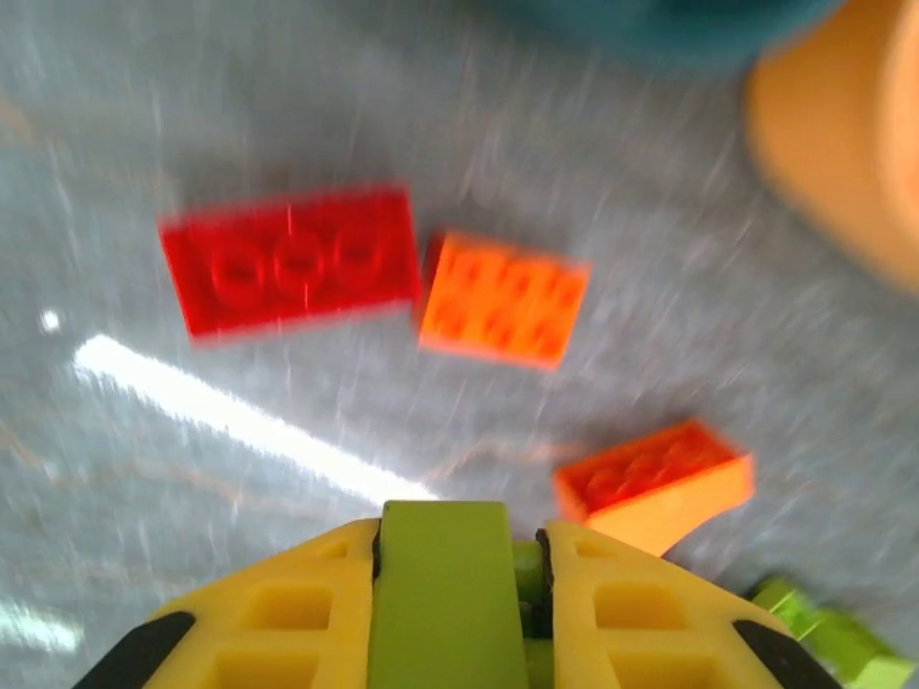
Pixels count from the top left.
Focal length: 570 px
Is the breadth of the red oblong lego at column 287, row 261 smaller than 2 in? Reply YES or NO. YES.
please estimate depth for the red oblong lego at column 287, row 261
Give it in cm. 15.2
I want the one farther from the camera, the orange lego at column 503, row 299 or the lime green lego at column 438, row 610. orange lego
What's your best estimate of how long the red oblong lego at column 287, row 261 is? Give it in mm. 64
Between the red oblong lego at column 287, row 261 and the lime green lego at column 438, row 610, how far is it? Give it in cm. 10.9
